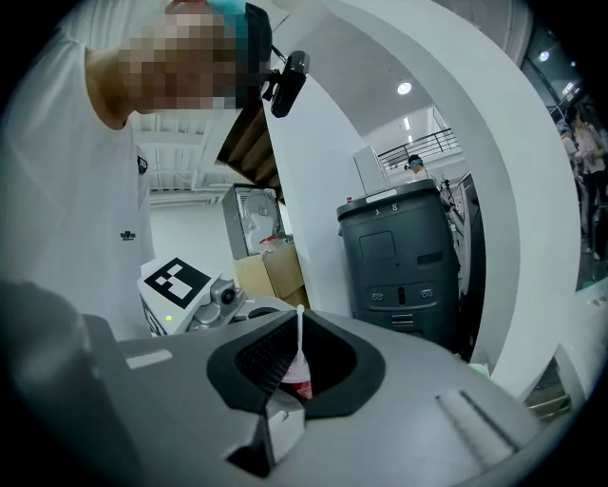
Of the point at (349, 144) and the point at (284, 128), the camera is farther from the point at (349, 144).
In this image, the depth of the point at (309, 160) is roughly 95 cm.
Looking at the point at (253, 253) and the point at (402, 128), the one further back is the point at (402, 128).
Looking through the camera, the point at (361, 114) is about 324 cm away.
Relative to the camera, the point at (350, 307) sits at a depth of 102 cm.
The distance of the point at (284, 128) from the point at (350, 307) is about 138 cm.
